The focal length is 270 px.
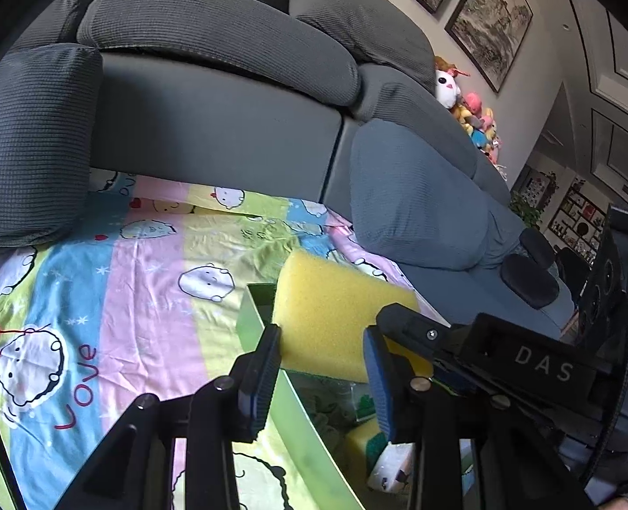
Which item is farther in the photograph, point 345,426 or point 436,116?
point 436,116

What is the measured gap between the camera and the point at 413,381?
7.3 centimetres

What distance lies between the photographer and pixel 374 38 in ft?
1.913

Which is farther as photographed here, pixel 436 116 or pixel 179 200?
pixel 436 116

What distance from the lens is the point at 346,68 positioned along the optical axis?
0.558 meters

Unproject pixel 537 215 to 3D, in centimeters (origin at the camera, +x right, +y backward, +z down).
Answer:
(178.3, -160.2, -34.1)

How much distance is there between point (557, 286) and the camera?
1010 mm

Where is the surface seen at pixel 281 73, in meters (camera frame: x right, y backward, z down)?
(-0.077, -0.506, -0.408)

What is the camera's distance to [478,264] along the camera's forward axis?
3.632 ft

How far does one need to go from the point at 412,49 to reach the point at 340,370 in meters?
0.952

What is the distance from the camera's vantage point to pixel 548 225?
10.367ft

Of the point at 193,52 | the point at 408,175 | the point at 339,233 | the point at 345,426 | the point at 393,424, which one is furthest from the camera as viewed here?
the point at 339,233

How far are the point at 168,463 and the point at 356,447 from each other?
0.185 m

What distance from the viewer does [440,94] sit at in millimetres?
824

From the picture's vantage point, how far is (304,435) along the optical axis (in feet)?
0.580

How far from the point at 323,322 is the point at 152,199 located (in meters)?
0.534

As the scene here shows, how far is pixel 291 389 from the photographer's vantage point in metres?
0.193

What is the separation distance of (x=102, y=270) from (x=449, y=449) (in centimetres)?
41.4

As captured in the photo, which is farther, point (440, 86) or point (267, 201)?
point (440, 86)

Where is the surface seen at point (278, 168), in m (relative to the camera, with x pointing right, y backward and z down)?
(-0.087, -0.638, -0.213)

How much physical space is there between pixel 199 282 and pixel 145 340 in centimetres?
12.6

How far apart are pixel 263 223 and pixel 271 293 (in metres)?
0.301

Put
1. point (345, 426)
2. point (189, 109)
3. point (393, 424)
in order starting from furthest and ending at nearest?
1. point (189, 109)
2. point (345, 426)
3. point (393, 424)
